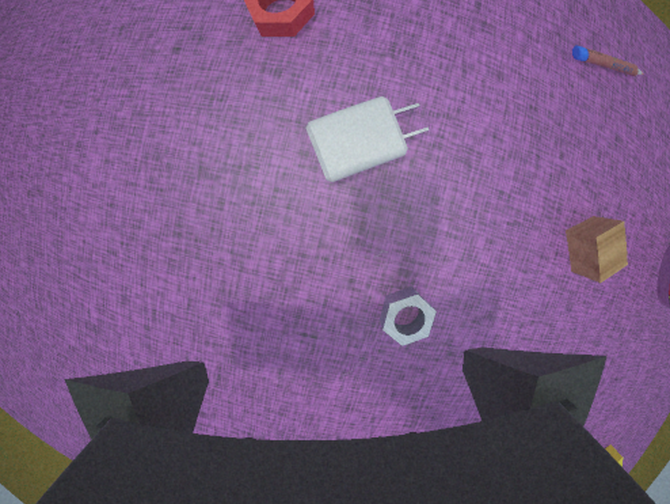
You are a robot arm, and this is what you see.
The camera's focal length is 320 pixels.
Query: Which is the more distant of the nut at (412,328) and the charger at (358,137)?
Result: The nut, by depth.
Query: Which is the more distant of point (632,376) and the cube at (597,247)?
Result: Point (632,376), by depth.
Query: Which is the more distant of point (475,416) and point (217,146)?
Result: Point (475,416), by depth.
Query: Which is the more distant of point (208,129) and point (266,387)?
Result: Point (266,387), by depth.
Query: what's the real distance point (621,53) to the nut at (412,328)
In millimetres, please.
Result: About 268 mm, straight-line.
